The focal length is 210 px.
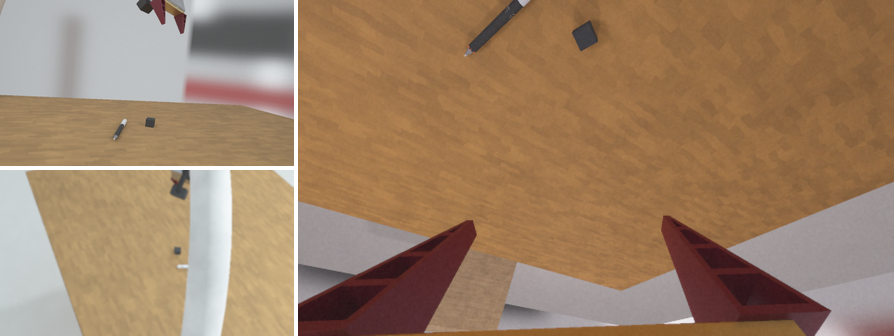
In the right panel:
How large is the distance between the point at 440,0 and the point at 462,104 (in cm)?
12.3

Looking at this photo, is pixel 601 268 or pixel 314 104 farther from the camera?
pixel 601 268

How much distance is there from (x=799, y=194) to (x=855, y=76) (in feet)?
0.82

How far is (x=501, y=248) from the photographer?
2.012 ft

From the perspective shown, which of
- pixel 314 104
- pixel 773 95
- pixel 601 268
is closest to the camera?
pixel 773 95

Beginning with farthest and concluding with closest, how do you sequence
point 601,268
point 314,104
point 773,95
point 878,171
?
point 601,268 > point 878,171 > point 314,104 > point 773,95

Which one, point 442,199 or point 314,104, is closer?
point 314,104

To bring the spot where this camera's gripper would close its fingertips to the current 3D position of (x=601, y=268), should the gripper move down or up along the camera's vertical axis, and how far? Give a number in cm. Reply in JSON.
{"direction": "down", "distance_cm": 31.1}

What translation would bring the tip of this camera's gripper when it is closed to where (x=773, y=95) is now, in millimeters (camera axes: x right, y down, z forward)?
(260, -127, 194)

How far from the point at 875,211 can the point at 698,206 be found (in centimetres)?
250.1

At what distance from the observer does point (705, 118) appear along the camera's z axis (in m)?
0.32

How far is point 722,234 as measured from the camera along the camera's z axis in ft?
1.77

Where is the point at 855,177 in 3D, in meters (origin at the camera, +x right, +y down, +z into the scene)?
(0.490, 0.017, 0.392)

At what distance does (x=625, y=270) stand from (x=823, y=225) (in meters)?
2.33

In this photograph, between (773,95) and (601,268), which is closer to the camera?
(773,95)

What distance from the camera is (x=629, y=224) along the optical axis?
1.693 feet

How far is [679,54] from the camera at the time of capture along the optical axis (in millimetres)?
257

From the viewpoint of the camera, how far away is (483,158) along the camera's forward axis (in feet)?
1.24

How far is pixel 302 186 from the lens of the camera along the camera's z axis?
441 millimetres

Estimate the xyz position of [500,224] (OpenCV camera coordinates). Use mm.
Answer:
(-243, 143, 527)

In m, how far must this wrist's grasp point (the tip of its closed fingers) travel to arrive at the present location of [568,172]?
0.30

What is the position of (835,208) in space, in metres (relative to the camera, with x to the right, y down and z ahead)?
(2.001, 0.338, 1.731)

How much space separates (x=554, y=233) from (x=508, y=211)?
0.13 meters

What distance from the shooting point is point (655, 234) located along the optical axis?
54.4cm

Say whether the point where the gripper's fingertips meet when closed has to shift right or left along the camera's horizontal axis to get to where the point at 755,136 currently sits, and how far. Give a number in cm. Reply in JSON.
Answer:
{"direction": "right", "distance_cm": 27.1}

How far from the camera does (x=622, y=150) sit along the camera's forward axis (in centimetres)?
36.0

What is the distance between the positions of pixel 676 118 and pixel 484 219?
48.6 cm
